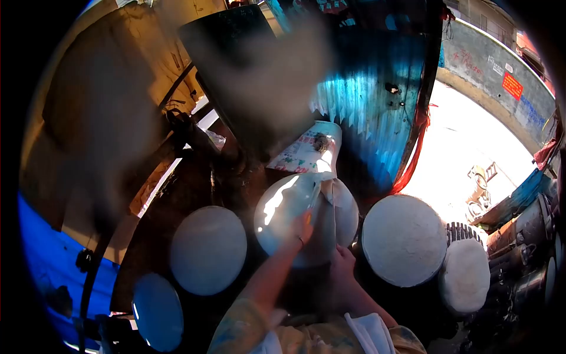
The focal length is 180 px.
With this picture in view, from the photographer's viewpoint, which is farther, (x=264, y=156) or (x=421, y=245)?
(x=264, y=156)

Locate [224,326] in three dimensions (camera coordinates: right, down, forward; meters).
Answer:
(-0.115, 0.224, 0.215)

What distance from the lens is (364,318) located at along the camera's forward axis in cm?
29.9

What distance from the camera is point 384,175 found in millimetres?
1246

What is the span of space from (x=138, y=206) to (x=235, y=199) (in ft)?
1.77

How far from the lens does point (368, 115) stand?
3.060 ft

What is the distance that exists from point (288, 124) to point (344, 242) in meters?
0.71

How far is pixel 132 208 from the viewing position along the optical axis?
58.1 centimetres

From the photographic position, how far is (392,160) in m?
1.09

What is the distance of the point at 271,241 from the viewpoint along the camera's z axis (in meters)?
0.60

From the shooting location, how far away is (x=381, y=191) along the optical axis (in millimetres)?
1376

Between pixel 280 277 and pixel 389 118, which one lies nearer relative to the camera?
pixel 280 277

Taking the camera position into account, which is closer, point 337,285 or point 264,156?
point 337,285

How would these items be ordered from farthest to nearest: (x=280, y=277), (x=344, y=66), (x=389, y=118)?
(x=389, y=118) > (x=344, y=66) > (x=280, y=277)

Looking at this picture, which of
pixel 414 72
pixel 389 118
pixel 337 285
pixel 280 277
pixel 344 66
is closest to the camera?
pixel 280 277

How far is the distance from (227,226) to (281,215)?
210 millimetres

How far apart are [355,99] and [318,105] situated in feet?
0.83

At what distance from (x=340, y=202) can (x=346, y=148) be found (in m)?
0.71

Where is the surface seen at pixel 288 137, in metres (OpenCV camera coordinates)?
(-0.041, -0.292, 1.019)

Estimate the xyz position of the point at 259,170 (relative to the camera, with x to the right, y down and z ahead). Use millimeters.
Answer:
(-175, -88, 877)

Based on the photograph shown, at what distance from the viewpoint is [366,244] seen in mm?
565

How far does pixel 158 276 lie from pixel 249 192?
1.989 feet

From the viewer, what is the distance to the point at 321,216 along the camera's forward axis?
60.5 cm
